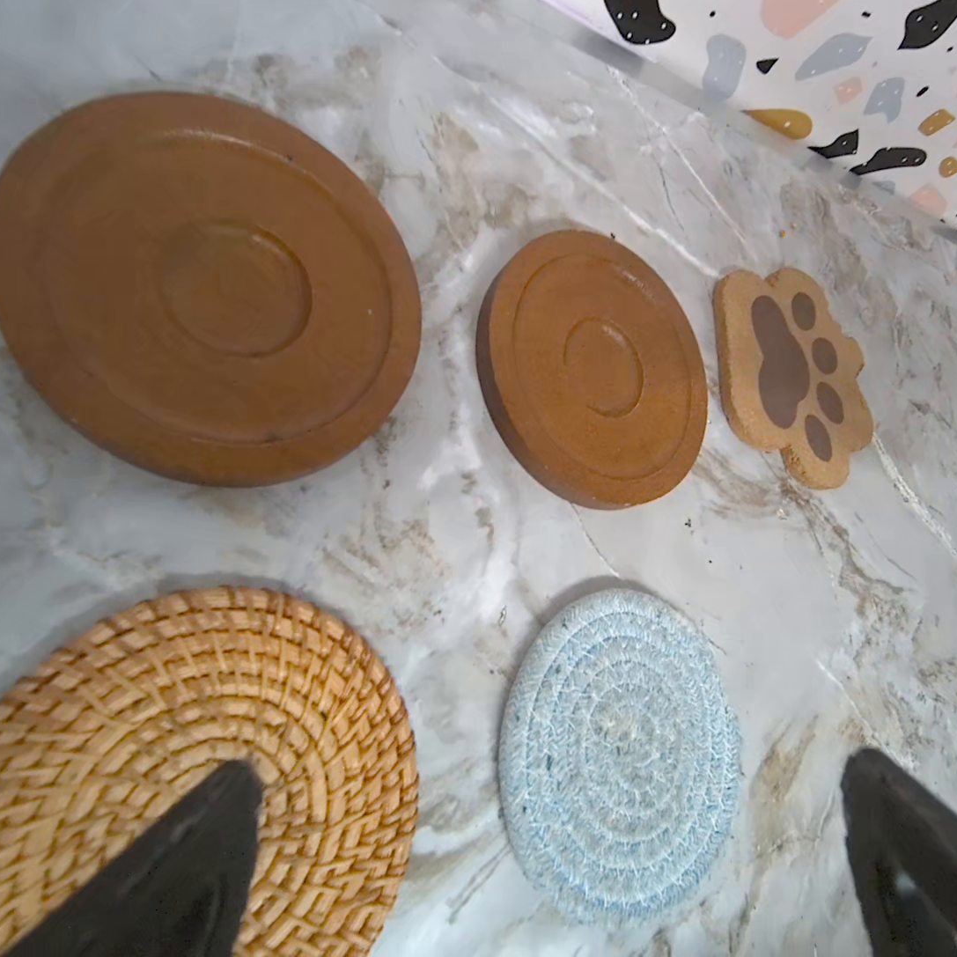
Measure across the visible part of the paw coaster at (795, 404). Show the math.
Actual size ≈ 11.4 cm
Edges: (786, 268), (802, 483)
Apparent size = √((802 − 786)² + (483 − 268)²) = 216 px
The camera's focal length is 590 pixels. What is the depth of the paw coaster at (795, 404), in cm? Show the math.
Distance = focal length × actual size / apparent size = 590 × 11.4 / 216 = 31.1 cm
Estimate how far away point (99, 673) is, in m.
0.140
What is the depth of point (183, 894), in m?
0.074
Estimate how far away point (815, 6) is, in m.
0.331
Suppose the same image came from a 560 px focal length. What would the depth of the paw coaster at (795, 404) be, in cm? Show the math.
Distance = focal length × actual size / apparent size = 560 × 11.4 / 216 = 29.6 cm
